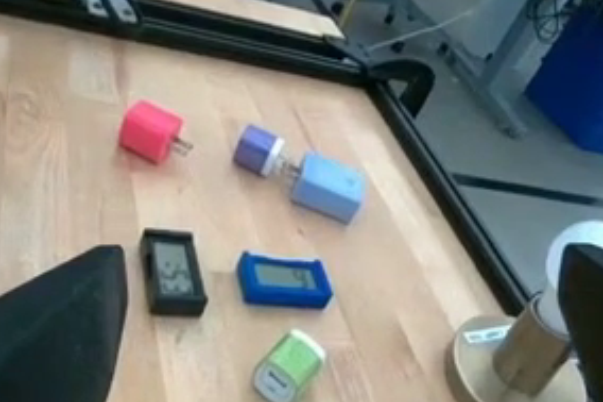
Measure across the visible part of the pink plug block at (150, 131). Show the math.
Actual size ≈ 4.4 cm
Endpoints: (123, 118), (175, 144)
Apparent size = sqrt((175 - 123)^2 + (144 - 118)^2) = 58 px
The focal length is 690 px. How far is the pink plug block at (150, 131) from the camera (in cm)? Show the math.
Depth = focal length * actual size / apparent size = 690 * 4.4 / 58 = 52.3 cm
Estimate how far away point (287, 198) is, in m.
0.573
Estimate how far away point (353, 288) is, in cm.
51.5
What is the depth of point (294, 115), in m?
0.690
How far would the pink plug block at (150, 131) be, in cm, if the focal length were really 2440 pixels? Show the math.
Depth = focal length * actual size / apparent size = 2440 * 4.4 / 58 = 185.1 cm
